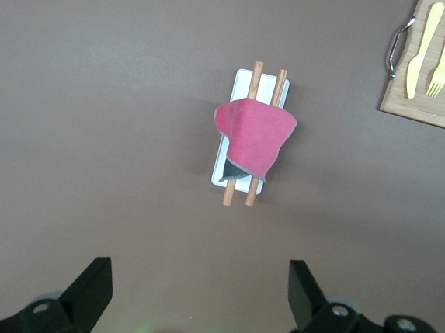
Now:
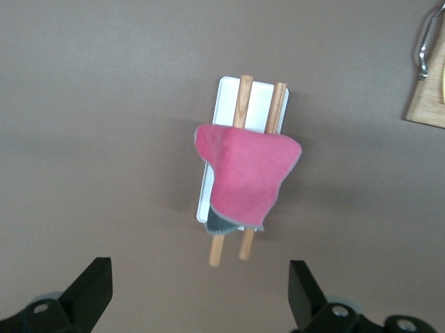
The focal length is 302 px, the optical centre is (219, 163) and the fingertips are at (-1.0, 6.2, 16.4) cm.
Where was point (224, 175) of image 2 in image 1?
[238, 132]
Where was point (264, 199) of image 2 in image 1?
[267, 156]
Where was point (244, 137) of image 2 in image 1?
[255, 105]
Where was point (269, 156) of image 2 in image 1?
[273, 123]
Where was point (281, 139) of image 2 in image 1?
[282, 111]
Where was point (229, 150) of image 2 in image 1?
[243, 114]
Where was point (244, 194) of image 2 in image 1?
[252, 148]
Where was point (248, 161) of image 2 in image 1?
[257, 124]
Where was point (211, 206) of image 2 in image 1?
[227, 157]
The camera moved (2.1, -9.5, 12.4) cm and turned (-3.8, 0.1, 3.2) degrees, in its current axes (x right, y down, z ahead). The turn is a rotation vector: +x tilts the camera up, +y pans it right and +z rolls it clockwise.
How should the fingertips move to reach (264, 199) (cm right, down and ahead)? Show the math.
In image 1: (267, 156)
Lens distortion: small
Corrected for the turn = (267, 156) rotated by (3.8, -0.1, -3.2) degrees = (266, 133)
Parallax in y = 133 - 199 = -66 px
Pixels from centre = 133 - 163 = -30 px
Depth = (focal length × move down - pixels from centre × move ahead) / parallax = (302 × (-9.5) - (-30) × 12.4) / (-66) = (-2869 - (-372)) / (-66) = -2497 / (-66) = 37.8 cm
Right of the camera = (x - centre x) × depth / focal length = (264 - 219) × 37.8 / 302 = 5.6 cm
Down from the camera = (y - centre y) × depth / focal length = (199 - 163) × 37.8 / 302 = 4.5 cm
Offset = (right, down, depth) - fingertips = (5.6, 4.5, 37.8) - (-1.0, 6.2, 16.4) = (6.6, -1.7, 21.4) cm
Between the fingers? no
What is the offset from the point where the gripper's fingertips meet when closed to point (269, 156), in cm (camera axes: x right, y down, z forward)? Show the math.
In image 1: (273, 123)
Lens distortion: small
Corrected for the turn = (273, 123) rotated by (3.8, -0.1, -3.2) degrees = (270, 99)
Parallax in y = 99 - 156 = -57 px
Pixels from centre = 99 - 163 = -64 px
Depth = (focal length × move down - pixels from centre × move ahead) / parallax = (302 × (-9.5) - (-64) × 12.4) / (-57) = (-2869 - (-793.6)) / (-57) = -2075.4 / (-57) = 36.4 cm
Right of the camera = (x - centre x) × depth / focal length = (269 - 219) × 36.4 / 302 = 6.0 cm
Down from the camera = (y - centre y) × depth / focal length = (156 - 163) × 36.4 / 302 = -0.8 cm
Offset = (right, down, depth) - fingertips = (6.0, -0.8, 36.4) - (-1.0, 6.2, 16.4) = (7.0, -7.0, 20.0) cm
Between the fingers? no
